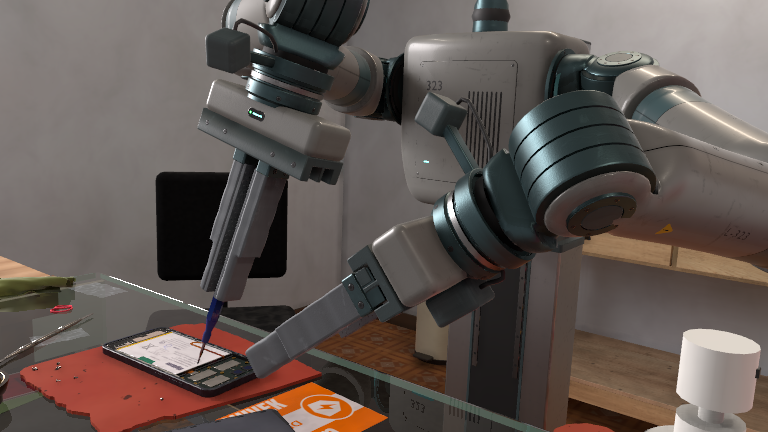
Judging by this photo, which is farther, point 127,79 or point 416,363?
point 416,363

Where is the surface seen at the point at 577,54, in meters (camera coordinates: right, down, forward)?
(0.298, -0.249, 0.979)

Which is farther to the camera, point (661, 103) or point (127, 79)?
point (127, 79)

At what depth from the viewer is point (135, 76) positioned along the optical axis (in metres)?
2.52

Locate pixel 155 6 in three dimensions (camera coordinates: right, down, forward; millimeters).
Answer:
(-916, -840, 2551)

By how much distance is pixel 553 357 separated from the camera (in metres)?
1.23

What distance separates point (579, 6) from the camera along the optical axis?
2695 millimetres

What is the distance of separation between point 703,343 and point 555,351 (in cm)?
115.8

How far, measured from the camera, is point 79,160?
2.39m

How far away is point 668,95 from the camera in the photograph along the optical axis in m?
0.81

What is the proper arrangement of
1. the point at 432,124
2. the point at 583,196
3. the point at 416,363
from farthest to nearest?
the point at 416,363 > the point at 432,124 > the point at 583,196

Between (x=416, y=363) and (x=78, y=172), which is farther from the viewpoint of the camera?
(x=416, y=363)

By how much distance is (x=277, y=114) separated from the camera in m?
0.50

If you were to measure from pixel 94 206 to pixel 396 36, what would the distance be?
5.551 feet

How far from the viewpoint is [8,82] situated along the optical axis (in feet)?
7.09

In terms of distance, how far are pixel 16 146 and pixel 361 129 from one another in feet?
5.70

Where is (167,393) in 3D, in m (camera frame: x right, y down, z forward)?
(-0.188, 0.154, 0.552)

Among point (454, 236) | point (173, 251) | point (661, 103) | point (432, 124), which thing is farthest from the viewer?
point (173, 251)

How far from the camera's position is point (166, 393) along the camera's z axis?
21.71 inches

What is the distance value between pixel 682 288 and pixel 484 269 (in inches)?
96.78

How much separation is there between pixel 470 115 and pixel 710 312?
1938mm

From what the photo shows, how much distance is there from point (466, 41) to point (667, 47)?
179.7cm

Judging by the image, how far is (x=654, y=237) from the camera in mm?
403
